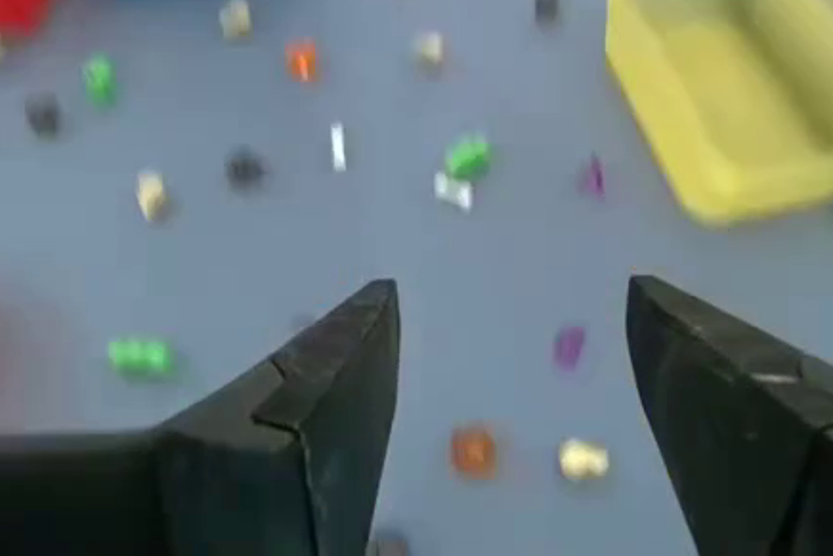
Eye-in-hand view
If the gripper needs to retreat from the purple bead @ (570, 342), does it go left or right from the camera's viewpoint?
left
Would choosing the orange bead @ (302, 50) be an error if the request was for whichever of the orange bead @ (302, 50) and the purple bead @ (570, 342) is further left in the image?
no
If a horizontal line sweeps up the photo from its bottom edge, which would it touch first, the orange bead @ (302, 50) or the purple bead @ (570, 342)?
the purple bead
